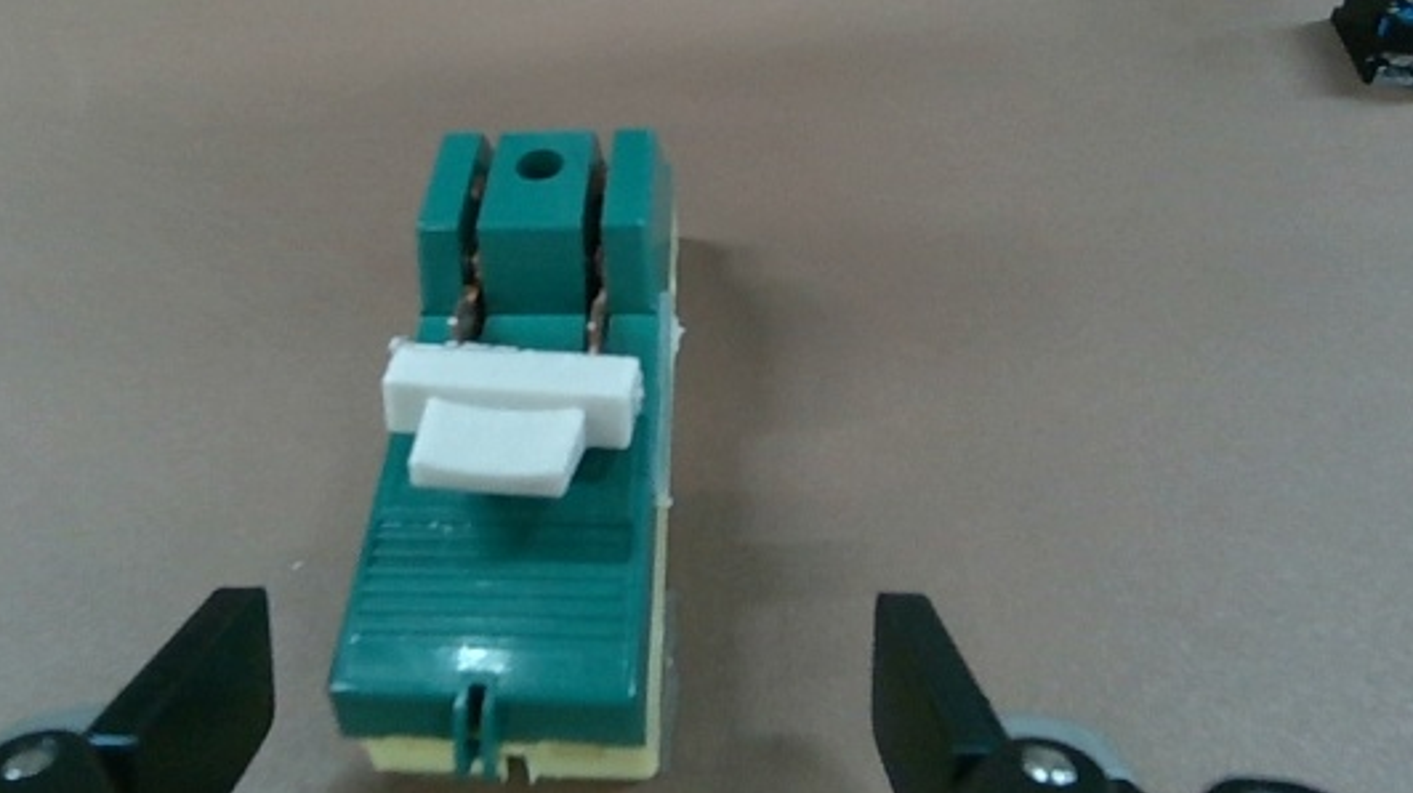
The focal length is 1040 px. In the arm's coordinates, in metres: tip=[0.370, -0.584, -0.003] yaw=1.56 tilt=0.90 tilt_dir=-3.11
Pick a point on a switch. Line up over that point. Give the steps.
Switch: at (512, 600)
Going straight down, the gripper lands at: (571, 651)
Gap right in the image ≈ -0.005 m
Gap up in the image ≈ -0.004 m
Image right, in the arm's axes = (cos(yaw), sin(yaw)) = (cos(1.56), sin(1.56)) = (0.011, 1.000)
Image up, in the arm's axes = (-sin(yaw), cos(yaw)) = (-1.000, 0.011)
Move = gap right · image right + gap up · image up = -0.005 · (0.011, 1.000) + (-0.004) · (-1.000, 0.011) = (0.004, -0.005) m
New position = tip + move = (0.370, -0.584) + (0.004, -0.005) = (0.374, -0.589) m
Distance to move = √(0.004² + (-0.005)²) = 0.006 m
Lined up already (within 0.02 m)? 0.006 < 0.02, so yes
